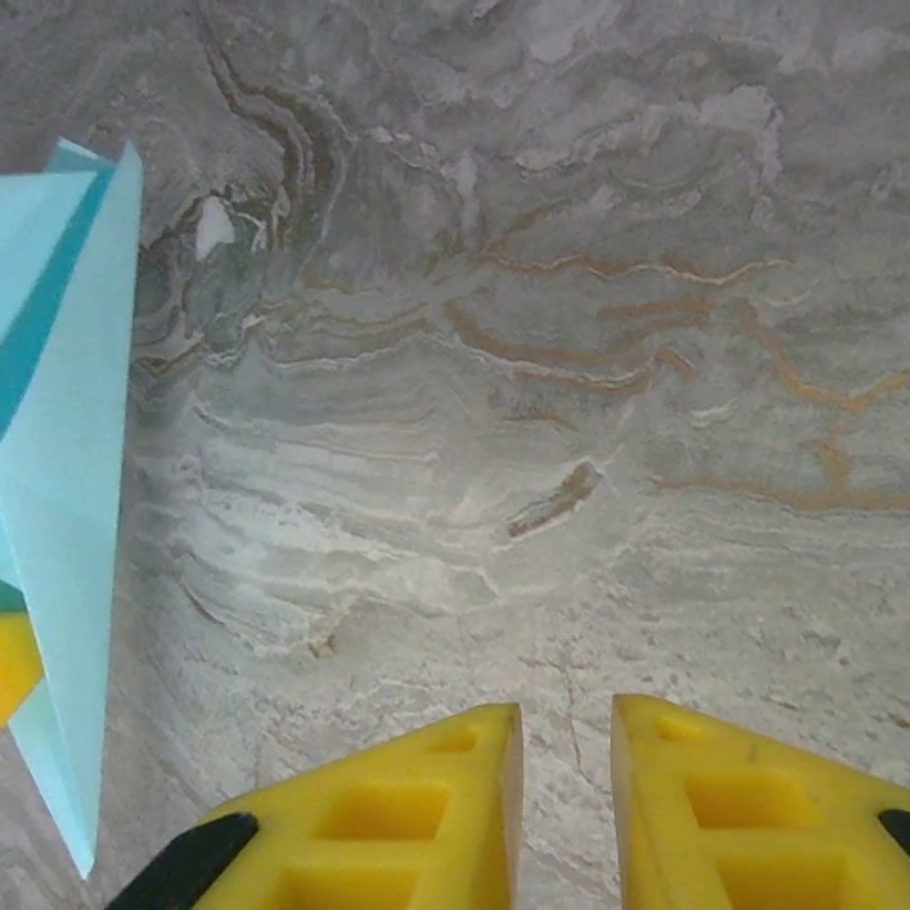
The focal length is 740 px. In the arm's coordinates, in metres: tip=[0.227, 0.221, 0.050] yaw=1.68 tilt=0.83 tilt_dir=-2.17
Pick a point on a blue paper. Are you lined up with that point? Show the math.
Blue paper: at (71, 374)
Going straight down, the gripper lands at: (705, 680)
Gap right in the image ≈ -0.155 m
Gap up in the image ≈ 0.064 m
Image right, in the arm's axes = (cos(yaw), sin(yaw)) = (cos(1.68), sin(1.68)) = (-0.109, 0.994)
Image up, in the arm's axes = (-sin(yaw), cos(yaw)) = (-0.994, -0.109)
Move = gap right · image right + gap up · image up = -0.155 · (-0.109, 0.994) + 0.064 · (-0.994, -0.109) = (-0.047, -0.161) m
Target = tip + move = (0.227, 0.221) + (-0.047, -0.161) = (0.180, 0.060) m
Distance to move = √((-0.047)² + (-0.161)²) = 0.168 m
Lined up (within 0.02 m)? 0.168 ≥ 0.02, so no
